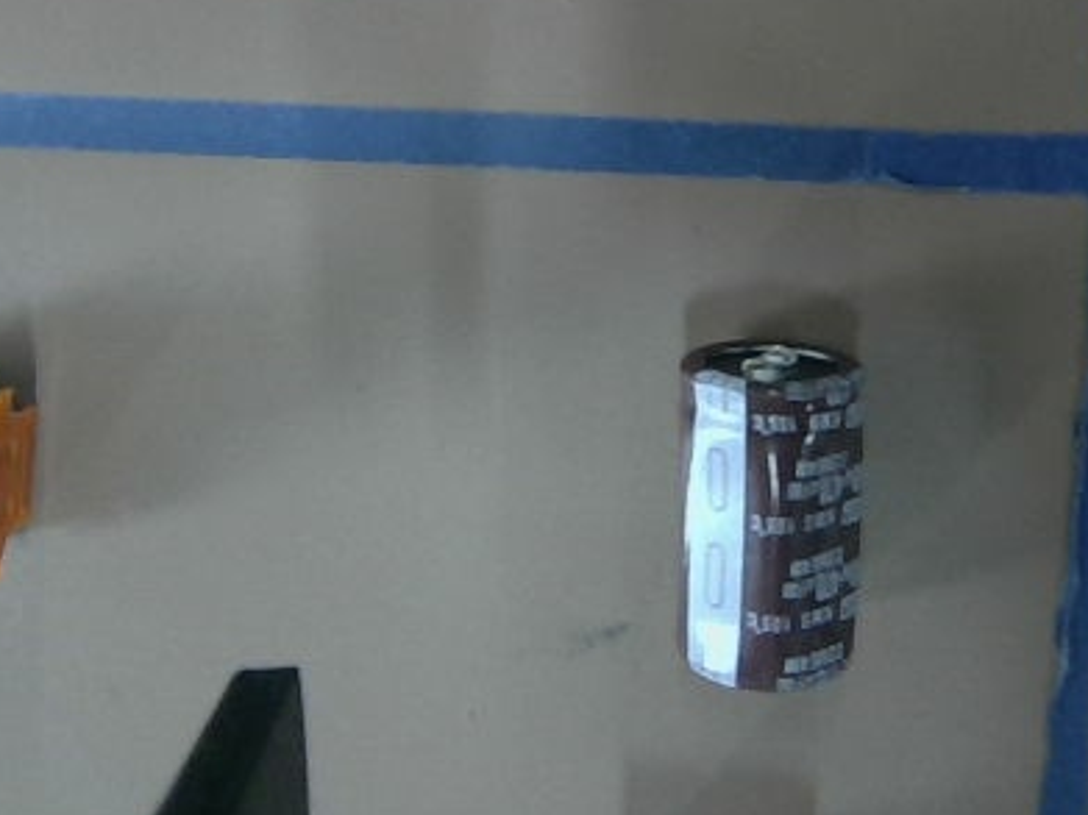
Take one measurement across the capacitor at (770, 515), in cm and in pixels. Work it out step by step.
Real span ≈ 2.8 cm
Endpoints: (685, 515), (861, 515)
Apparent span = 861 - 685 = 176 px
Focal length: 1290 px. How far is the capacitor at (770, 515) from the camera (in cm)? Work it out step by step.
Depth = focal length × real span / apparent span = 1290 × 2.8 / 176 = 20.5 cm
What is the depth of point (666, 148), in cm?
22.1
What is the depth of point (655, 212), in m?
0.223
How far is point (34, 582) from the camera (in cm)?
24.8
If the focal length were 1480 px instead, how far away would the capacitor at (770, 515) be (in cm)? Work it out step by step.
Depth = focal length × real span / apparent span = 1480 × 2.8 / 176 = 23.5 cm
